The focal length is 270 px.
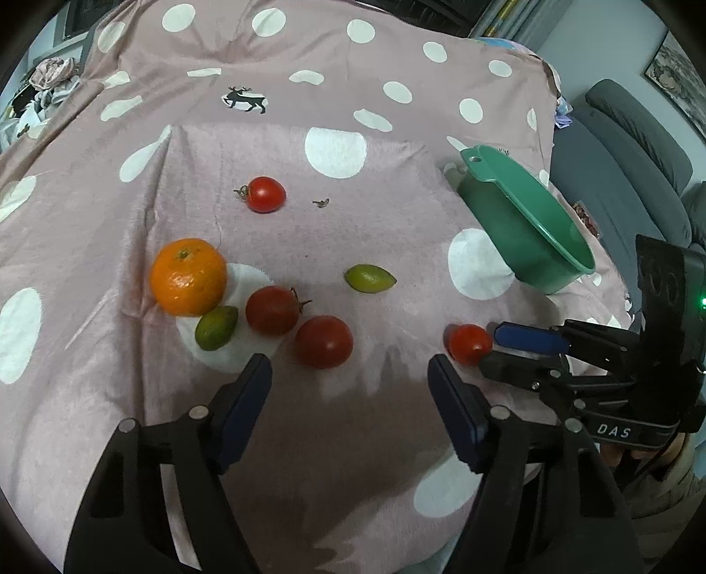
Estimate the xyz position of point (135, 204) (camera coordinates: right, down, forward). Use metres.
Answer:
(-0.136, -0.053, 0.121)

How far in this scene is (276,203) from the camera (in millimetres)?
190

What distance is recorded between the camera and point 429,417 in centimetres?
14.2

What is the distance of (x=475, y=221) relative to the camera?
0.236m

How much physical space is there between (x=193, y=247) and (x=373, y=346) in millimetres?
118

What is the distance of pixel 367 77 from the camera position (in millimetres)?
441

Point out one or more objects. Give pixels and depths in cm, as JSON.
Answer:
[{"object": "orange", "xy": [189, 276], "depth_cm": 11.1}, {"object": "green basin", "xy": [524, 230], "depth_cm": 20.1}, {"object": "green fruit", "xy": [216, 328], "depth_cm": 12.3}]

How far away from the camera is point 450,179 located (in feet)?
1.060

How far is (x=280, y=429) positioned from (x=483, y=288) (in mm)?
184

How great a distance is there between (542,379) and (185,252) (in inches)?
7.82

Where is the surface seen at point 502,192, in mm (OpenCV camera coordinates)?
(131, -86, 203)

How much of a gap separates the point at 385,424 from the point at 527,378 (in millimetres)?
85

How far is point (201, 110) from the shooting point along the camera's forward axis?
227 mm

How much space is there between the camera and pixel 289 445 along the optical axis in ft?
0.374

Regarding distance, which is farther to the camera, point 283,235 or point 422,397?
point 283,235

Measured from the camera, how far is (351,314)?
0.172 meters

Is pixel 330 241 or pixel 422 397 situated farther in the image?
pixel 330 241

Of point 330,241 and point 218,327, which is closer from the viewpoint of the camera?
point 218,327
